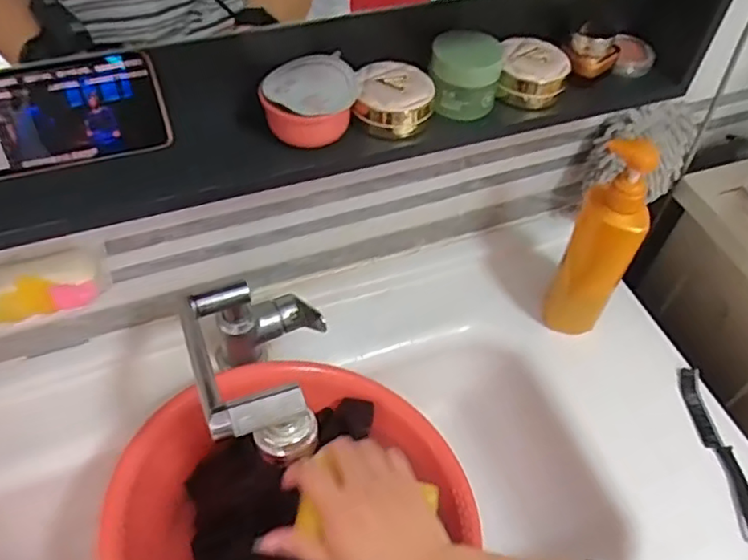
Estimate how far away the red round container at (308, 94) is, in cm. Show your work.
Edge pixels: (257, 93), (359, 93)
Real size ≈ 8.6 cm
Apparent size = 359 − 257 = 102 px
Focal length ≈ 620 px
Distance from the camera = focal length × real size / apparent size = 620 × 8.6 / 102 = 52.3 cm
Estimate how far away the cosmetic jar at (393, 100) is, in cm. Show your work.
Edge pixels: (352, 108), (433, 108)
Real size ≈ 7.3 cm
Apparent size = 433 − 352 = 81 px
Distance from the camera = focal length × real size / apparent size = 620 × 7.3 / 81 = 55.9 cm
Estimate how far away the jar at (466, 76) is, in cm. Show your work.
Edge pixels: (465, 30), (465, 121)
Real size ≈ 8.2 cm
Apparent size = 121 − 30 = 91 px
Distance from the camera = focal length × real size / apparent size = 620 × 8.2 / 91 = 55.9 cm
